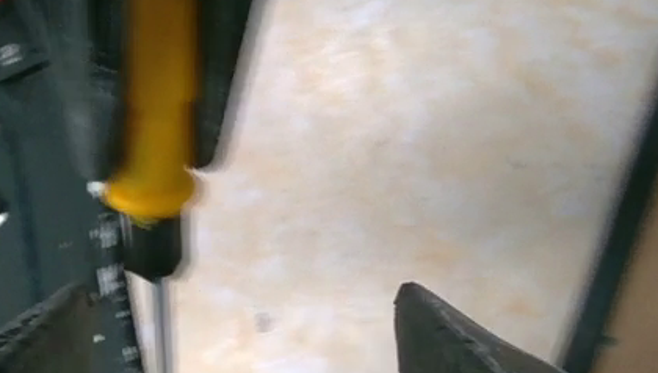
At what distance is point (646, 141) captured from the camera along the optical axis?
330mm

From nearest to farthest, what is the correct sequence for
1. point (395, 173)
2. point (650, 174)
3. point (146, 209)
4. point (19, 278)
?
point (146, 209) → point (650, 174) → point (395, 173) → point (19, 278)

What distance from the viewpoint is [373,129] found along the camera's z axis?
378 millimetres

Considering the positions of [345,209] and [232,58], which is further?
[345,209]

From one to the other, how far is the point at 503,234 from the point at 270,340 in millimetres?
135

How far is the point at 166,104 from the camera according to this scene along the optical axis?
117 mm

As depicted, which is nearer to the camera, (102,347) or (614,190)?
(614,190)

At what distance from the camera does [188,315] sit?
386mm

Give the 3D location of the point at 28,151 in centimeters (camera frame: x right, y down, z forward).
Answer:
(-20.2, -2.4, 43.8)

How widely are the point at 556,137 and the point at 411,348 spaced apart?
23.3 cm

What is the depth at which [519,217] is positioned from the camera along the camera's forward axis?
346mm

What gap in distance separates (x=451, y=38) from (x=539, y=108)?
0.199 ft

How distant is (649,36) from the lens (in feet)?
1.139

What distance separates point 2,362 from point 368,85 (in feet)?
1.010

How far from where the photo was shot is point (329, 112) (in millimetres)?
387

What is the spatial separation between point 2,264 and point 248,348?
0.181 m

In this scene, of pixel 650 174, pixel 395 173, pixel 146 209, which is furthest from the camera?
pixel 395 173

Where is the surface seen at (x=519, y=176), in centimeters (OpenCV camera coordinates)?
(9.4, -0.5, 35.0)

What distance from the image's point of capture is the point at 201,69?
120 mm

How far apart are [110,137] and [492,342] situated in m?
0.073

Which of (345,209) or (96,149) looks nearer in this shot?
(96,149)

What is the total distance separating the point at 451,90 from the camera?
36.9 cm

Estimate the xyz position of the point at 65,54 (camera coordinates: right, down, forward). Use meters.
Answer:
(-0.042, -0.021, 0.105)
